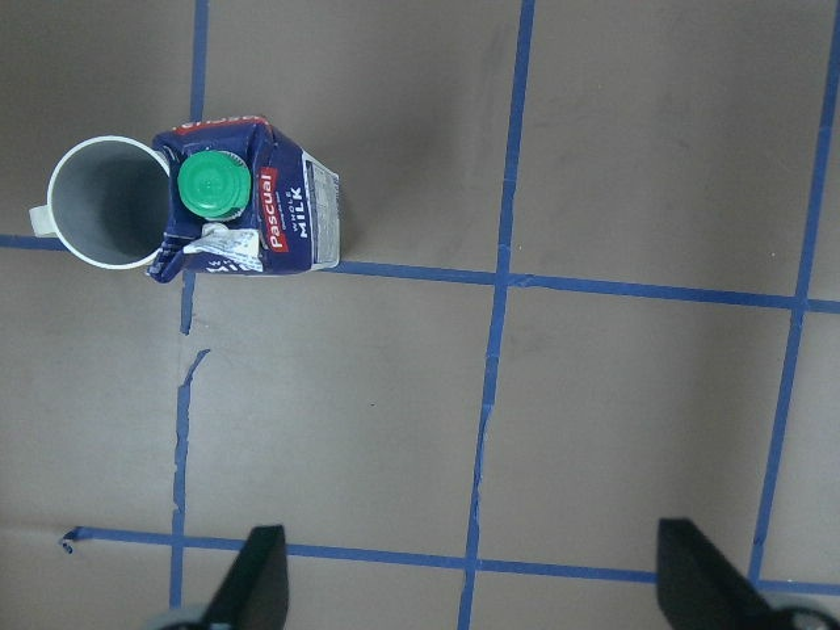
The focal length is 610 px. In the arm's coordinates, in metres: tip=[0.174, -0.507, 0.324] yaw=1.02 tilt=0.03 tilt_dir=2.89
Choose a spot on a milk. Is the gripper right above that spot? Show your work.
Milk: at (243, 211)
Spot straight below the gripper: (443, 362)
Offset right in the image ≈ -0.096 m
Offset up in the image ≈ 0.099 m
Image right, in the arm's axes = (cos(yaw), sin(yaw)) = (cos(1.02), sin(1.02)) = (0.523, 0.852)
Image up, in the arm's axes = (-sin(yaw), cos(yaw)) = (-0.852, 0.523)
Move = offset right × image right + offset up × image up = -0.096 × (0.523, 0.852) + 0.099 × (-0.852, 0.523) = (-0.135, -0.030) m
New position = tip + move = (0.174, -0.507) + (-0.135, -0.030) = (0.039, -0.537) m
Distance to move = √((-0.135)² + (-0.030)²) = 0.138 m
Lined up (within 0.02 m)? 0.138 ≥ 0.02, so no
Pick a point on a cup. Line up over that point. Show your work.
Cup: at (101, 202)
Spot straight below the gripper: (443, 362)
Offset right in the image ≈ -0.240 m
Offset up in the image ≈ 0.123 m
Image right, in the arm's axes = (cos(yaw), sin(yaw)) = (cos(1.02), sin(1.02)) = (0.523, 0.852)
Image up, in the arm's axes = (-sin(yaw), cos(yaw)) = (-0.852, 0.523)
Move = offset right × image right + offset up × image up = -0.240 × (0.523, 0.852) + 0.123 × (-0.852, 0.523) = (-0.230, -0.140) m
New position = tip + move = (0.174, -0.507) + (-0.230, -0.140) = (-0.056, -0.647) m
Distance to move = √((-0.230)² + (-0.140)²) = 0.269 m
Lined up already (within 0.02 m)? 0.269 ≥ 0.02, so no
